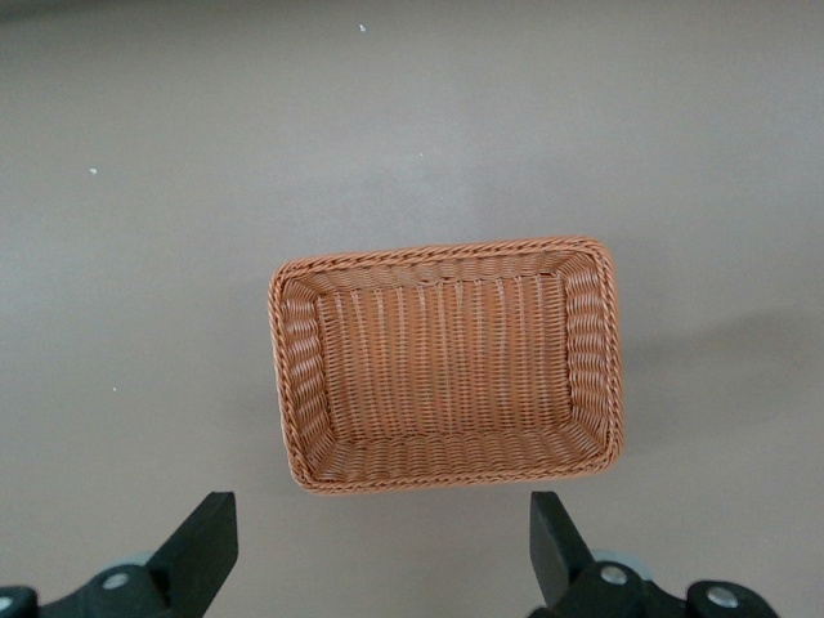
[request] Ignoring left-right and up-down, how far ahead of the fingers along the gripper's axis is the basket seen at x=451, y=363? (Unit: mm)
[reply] 394
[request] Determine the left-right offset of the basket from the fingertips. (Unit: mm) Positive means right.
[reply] 49
